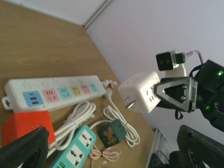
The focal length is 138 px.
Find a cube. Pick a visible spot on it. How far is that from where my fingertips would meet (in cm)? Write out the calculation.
Where the fingertips would meet: pixel (112, 134), depth ≈ 9.5 cm
Cube: pixel (141, 91), depth ≈ 22.0 cm
Forward = object depth - fingertip depth = 22.0 - 9.5 = 12.5 cm
Right of the fingertips ≈ 4.8 cm
Down from the fingertips ≈ -2.4 cm
Distance = √(forward² + right² + down²) = √(12.5² + 4.8² + (-2.4)²) = 13.6 cm
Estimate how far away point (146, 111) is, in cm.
23.1
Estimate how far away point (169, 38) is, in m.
0.654
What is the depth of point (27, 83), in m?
0.289
